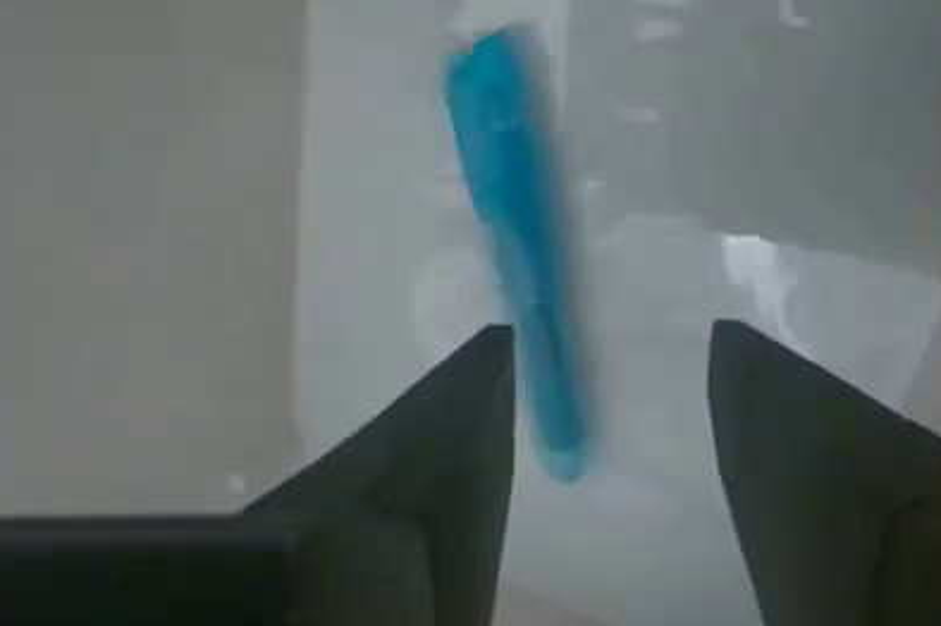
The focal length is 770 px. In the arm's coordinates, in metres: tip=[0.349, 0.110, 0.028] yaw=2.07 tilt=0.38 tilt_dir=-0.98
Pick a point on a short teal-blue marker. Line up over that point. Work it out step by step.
Short teal-blue marker: pixel (519, 242)
Where the gripper would land: (676, 247)
Offset right in the image ~ -0.029 m
Offset up in the image ~ -0.001 m
Image right, in the arm's axes = (cos(yaw), sin(yaw)) = (cos(2.07), sin(2.07)) = (-0.479, 0.878)
Image up, in the arm's axes = (-sin(yaw), cos(yaw)) = (-0.878, -0.479)
Move = offset right * image right + offset up * image up = -0.029 * (-0.479, 0.878) + (-0.001) * (-0.878, -0.479) = (0.015, -0.025) m
New position = tip + move = (0.349, 0.110) + (0.015, -0.025) = (0.364, 0.085) m
Length of the move = sqrt(0.015**2 + (-0.025)**2) = 0.029 m
Lined up before moving (within 0.02 m)? 0.029 >= 0.02, so no
